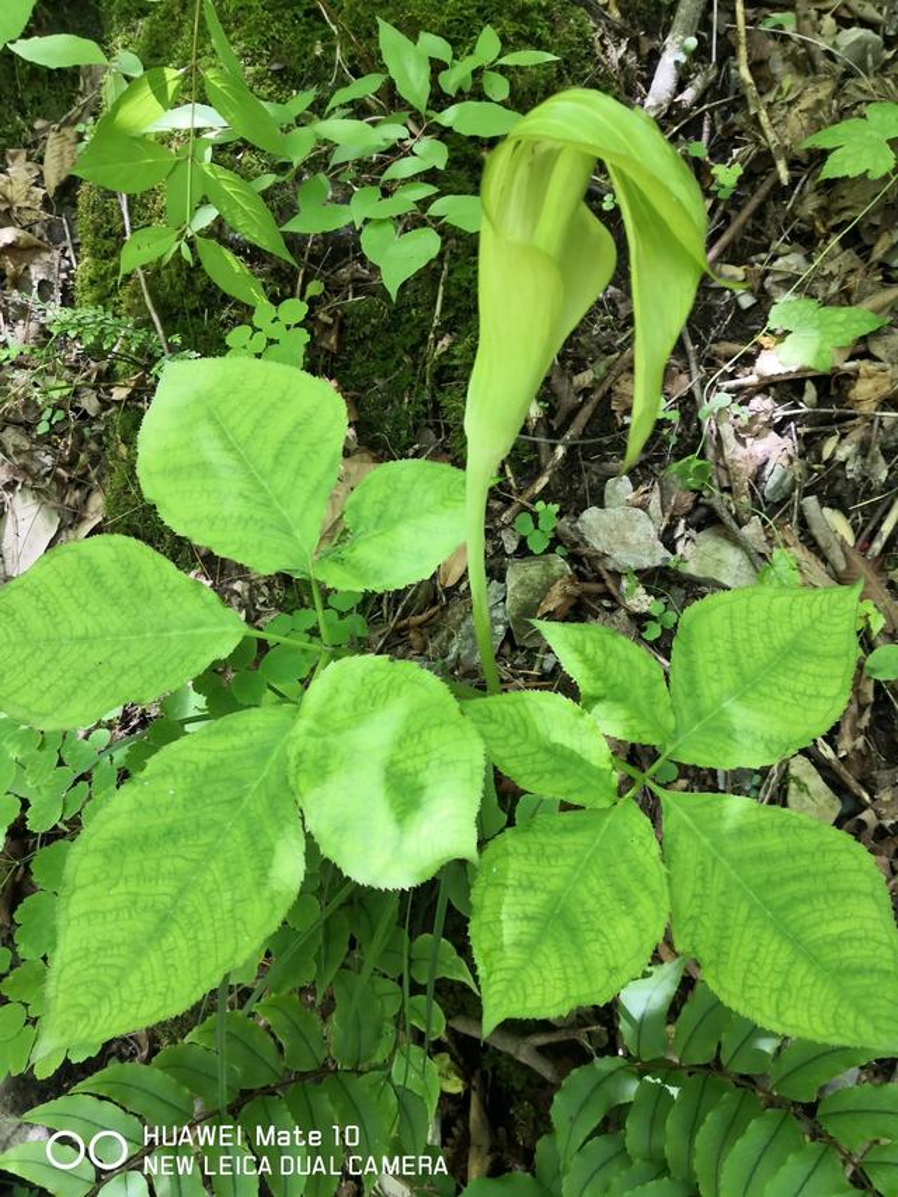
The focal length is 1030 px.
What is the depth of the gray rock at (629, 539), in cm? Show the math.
Edge pixels: (576, 521), (670, 559)
Real size ≈ 5.2 cm
Apparent size = √((670 − 576)² + (559 − 521)²) = 101 px
Depth = focal length × real size / apparent size = 1030 × 5.2 / 101 = 53.0 cm
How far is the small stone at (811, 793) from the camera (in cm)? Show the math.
Edge pixels: (788, 762), (834, 822)
Real size ≈ 3.5 cm
Apparent size = √((834 − 788)² + (822 − 762)²) = 76 px
Depth = focal length × real size / apparent size = 1030 × 3.5 / 76 = 47.4 cm
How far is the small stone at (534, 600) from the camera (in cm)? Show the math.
Edge pixels: (538, 556), (538, 643)
Real size ≈ 4.5 cm
Apparent size = 643 − 556 = 87 px
Depth = focal length × real size / apparent size = 1030 × 4.5 / 87 = 53.3 cm
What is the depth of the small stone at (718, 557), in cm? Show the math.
Edge pixels: (678, 568), (755, 568)
Real size ≈ 3.9 cm
Apparent size = 755 − 678 = 77 px
Depth = focal length × real size / apparent size = 1030 × 3.9 / 77 = 52.2 cm
